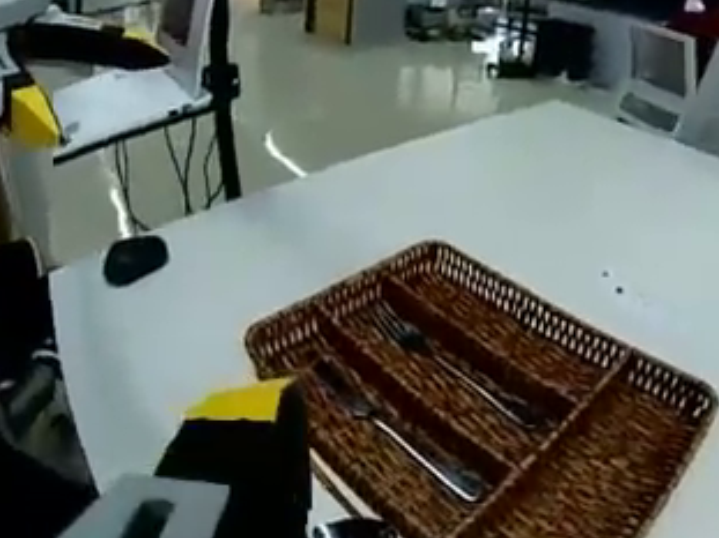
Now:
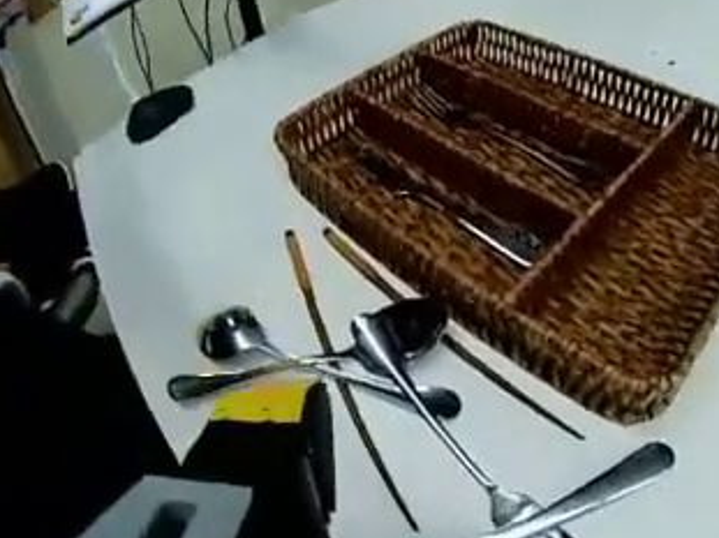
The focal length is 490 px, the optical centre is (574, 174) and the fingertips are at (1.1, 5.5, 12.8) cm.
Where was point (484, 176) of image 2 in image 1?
[433, 417]
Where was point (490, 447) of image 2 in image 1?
out of view
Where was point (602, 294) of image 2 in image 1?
[531, 528]
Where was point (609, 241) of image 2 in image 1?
[541, 481]
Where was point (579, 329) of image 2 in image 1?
out of view
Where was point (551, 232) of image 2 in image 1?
[489, 474]
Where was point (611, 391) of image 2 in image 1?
out of view
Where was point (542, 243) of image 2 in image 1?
[480, 482]
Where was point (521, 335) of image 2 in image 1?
out of view
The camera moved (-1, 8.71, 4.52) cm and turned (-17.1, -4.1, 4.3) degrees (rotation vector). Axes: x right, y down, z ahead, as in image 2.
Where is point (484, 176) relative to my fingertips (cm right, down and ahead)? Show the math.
Same point in image 1: (433, 417)
Lens distortion: too large to triangulate
Estimated depth ≈ 34.1 cm
Right of the camera = (x − centre x) × depth / focal length = (484 − 574) × 34.1 / 490 = -6.3 cm
Down from the camera = (y − centre y) × depth / focal length = (176 − 174) × 34.1 / 490 = 0.1 cm
Offset = (right, down, depth) − fingertips = (-6.3, 0.1, 34.1) − (1.1, 5.5, 12.8) = (-7.4, -5.4, 21.3) cm
Would closing now pinch that exact spot? no
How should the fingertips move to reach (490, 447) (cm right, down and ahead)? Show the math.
Same point in image 1: out of view, so can't triangulate
Estimated depth ≈ 23.2 cm
Right of the camera ≈ -4.6 cm
Down from the camera ≈ 14.8 cm
Offset = (right, down, depth) − fingertips = (-4.6, 14.8, 23.2) − (1.1, 5.5, 12.8) = (-5.7, 9.3, 10.4) cm
Would closing now pinch that exact spot? no
